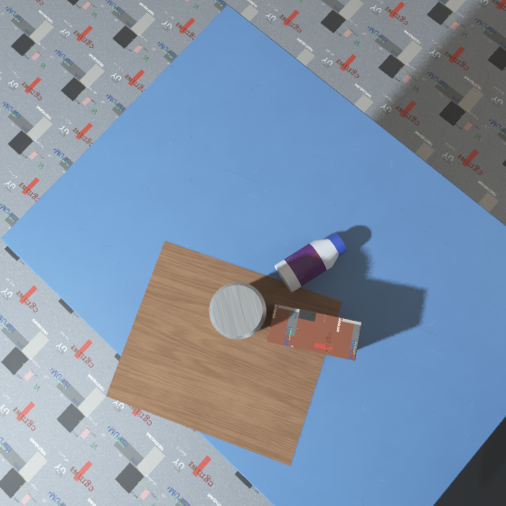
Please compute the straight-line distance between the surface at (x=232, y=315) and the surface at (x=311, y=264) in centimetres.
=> 14.3
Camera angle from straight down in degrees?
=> 9
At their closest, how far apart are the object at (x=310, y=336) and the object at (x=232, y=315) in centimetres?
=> 0.7
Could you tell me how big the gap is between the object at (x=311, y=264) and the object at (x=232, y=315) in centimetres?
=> 3.8
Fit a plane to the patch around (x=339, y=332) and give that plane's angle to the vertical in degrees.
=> 90
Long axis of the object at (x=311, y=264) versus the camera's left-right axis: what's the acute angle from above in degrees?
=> 32
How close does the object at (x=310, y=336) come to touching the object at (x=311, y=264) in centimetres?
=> 2.1
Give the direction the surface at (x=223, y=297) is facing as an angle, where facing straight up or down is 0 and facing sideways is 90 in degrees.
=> 1
